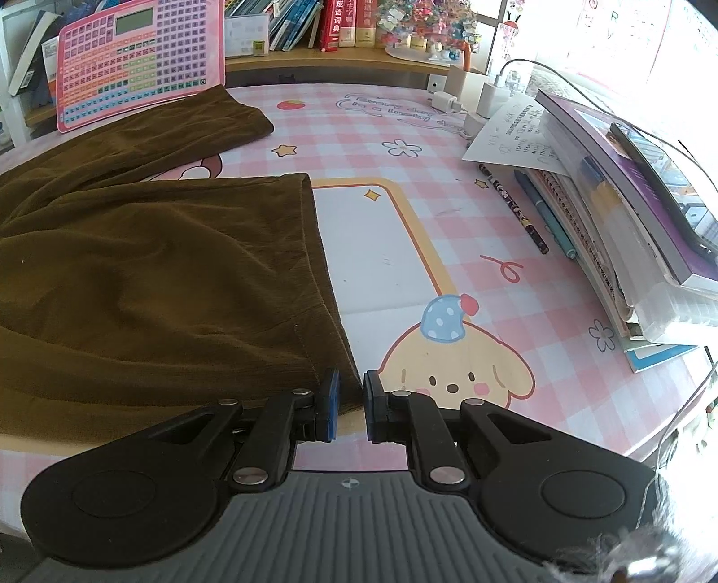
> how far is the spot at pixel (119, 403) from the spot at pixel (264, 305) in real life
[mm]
99 millimeters.
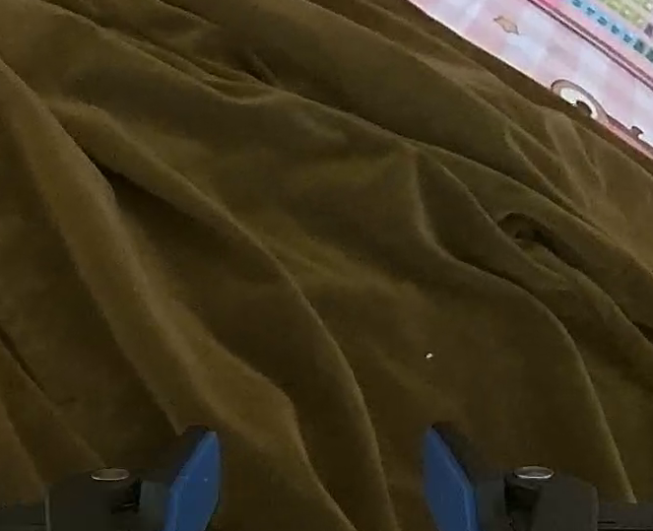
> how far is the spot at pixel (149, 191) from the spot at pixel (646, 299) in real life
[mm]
220 millimeters.
